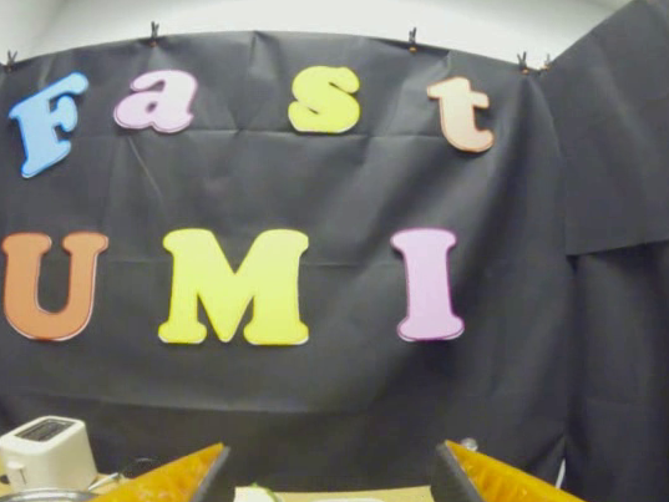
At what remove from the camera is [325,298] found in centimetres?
94.6

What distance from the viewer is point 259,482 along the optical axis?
2.685 feet

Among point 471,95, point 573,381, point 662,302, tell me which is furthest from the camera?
point 471,95

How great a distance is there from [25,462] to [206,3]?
5.420 ft

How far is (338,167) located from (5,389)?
110.6 cm

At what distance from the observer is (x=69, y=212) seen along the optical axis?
0.867 m

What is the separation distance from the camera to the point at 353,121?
3.395 feet

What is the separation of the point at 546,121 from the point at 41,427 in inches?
62.57

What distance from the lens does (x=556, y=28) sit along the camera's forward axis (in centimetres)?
125.0

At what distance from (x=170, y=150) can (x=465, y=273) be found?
0.844m

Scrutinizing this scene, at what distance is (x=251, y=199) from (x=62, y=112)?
64.7 cm

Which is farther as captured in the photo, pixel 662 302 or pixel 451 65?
pixel 451 65

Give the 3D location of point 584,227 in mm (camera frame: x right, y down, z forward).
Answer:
(652, -89, 902)

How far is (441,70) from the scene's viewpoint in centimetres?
110.5

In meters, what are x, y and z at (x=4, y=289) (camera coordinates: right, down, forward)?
(-0.844, 0.079, 0.764)

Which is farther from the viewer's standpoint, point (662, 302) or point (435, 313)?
point (435, 313)

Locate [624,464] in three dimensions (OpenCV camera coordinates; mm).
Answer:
(668, 516, 602)

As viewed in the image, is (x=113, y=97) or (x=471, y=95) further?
(x=471, y=95)

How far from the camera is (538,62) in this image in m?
1.174

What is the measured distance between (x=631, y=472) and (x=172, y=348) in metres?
1.135

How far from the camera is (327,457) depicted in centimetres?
85.5

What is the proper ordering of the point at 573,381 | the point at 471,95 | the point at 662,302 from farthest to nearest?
the point at 471,95, the point at 573,381, the point at 662,302

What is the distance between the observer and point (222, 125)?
3.325 feet
